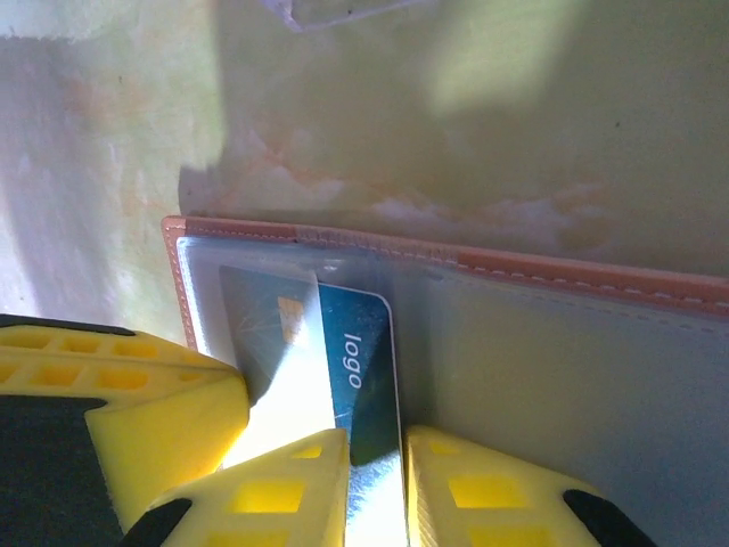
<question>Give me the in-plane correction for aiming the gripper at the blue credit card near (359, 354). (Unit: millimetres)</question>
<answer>left 4 millimetres, up 17 millimetres</answer>
